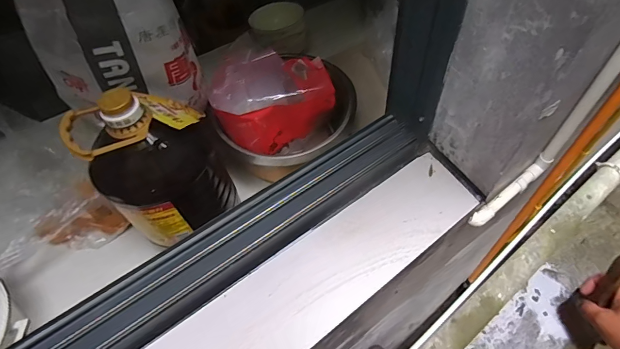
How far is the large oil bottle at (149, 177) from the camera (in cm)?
58.3
